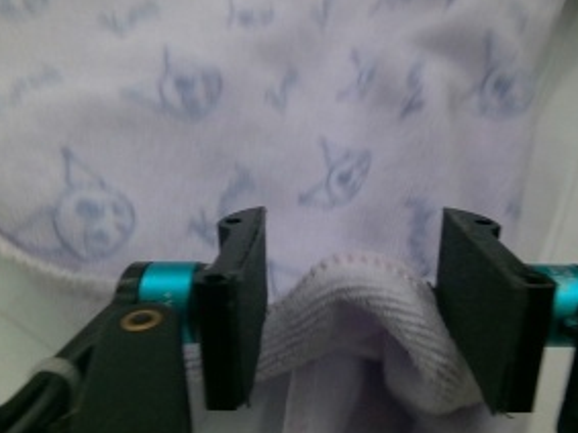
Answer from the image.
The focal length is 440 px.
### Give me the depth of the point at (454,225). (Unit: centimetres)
9.3 centimetres

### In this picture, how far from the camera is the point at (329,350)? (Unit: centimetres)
10.3 centimetres

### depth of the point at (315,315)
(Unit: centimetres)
9.4 centimetres

